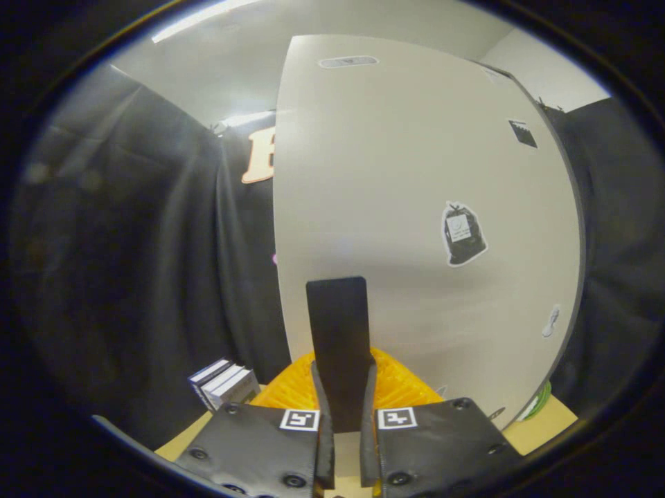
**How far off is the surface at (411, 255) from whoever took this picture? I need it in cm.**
16.0 centimetres, roughly.

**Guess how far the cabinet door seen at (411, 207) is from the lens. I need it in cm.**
I'd estimate 16.0 centimetres.

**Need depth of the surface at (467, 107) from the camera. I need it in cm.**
15.8 centimetres or so.

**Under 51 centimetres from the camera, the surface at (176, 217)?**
Nope.

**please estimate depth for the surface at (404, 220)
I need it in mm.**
Looks like 160 millimetres.

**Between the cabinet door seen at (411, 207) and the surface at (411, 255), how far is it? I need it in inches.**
Around 1.6 inches.

